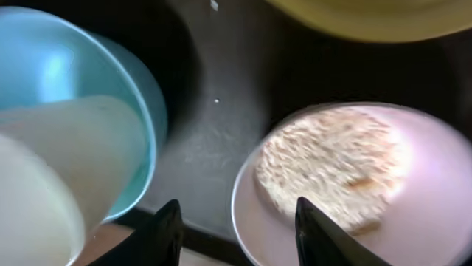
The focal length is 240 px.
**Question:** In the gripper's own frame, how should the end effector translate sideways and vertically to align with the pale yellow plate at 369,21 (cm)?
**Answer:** To line the gripper up with the pale yellow plate at 369,21 in its own frame, it should move 7.1 cm to the right and 7.2 cm up.

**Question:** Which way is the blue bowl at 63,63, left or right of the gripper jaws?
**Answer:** Left.

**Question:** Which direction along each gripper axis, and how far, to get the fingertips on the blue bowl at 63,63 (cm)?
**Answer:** In the gripper frame, the offset from the fingertips to the blue bowl at 63,63 is 10.8 cm to the left, 4.8 cm up and 8.1 cm forward.

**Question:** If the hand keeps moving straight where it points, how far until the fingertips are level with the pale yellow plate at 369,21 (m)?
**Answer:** Roughly 0.066 m.

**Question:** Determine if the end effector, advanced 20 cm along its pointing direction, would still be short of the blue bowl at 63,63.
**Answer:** nope

